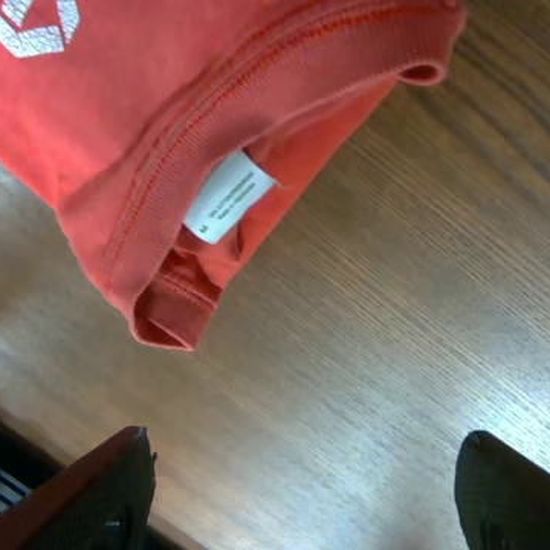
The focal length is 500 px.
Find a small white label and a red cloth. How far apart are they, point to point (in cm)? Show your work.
Small white label: at (239, 184), depth: about 16.5 cm
Red cloth: at (113, 92), depth: about 15.3 cm
Difference across the image: about 4.6 cm
Depth difference = 16.5 - 15.3 = 1.2 cm
Distance = sqrt(difference across the image^2 + depth difference^2) = sqrt(4.6^2 + 1.2^2) = 4.8 cm
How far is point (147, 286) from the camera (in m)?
0.193
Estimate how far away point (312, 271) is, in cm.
22.4
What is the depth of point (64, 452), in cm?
32.7
